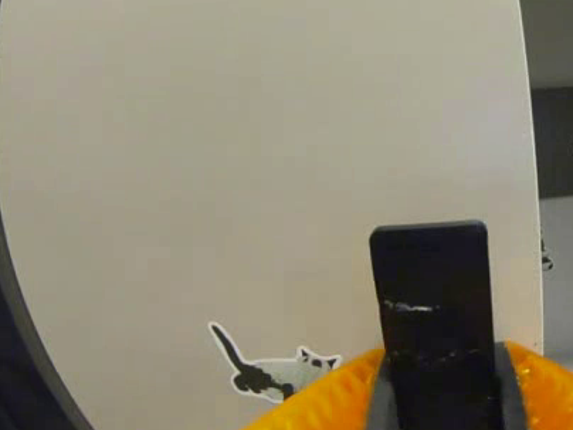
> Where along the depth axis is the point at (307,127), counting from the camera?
14.4 centimetres.
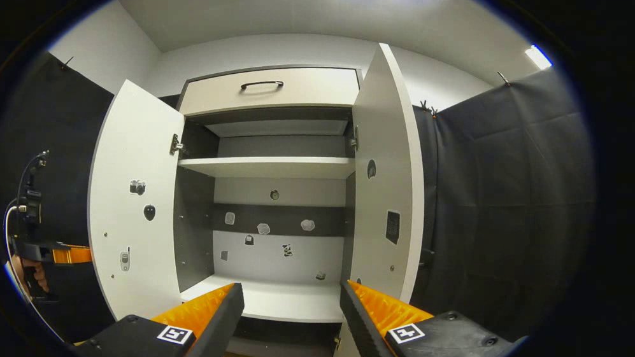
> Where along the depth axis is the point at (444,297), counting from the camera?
34.3 centimetres.
